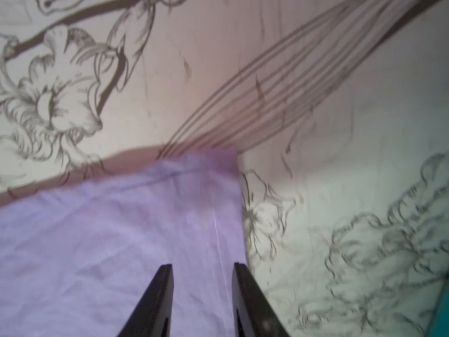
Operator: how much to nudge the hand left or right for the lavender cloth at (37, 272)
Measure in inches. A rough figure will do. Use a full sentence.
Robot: In the left-right direction, the lavender cloth at (37, 272) is displaced from the claw by 4 inches left.
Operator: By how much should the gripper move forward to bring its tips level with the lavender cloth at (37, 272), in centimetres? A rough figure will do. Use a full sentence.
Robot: The forward distance from the fingertips along the gripper's axis to the lavender cloth at (37, 272) is 3 centimetres.
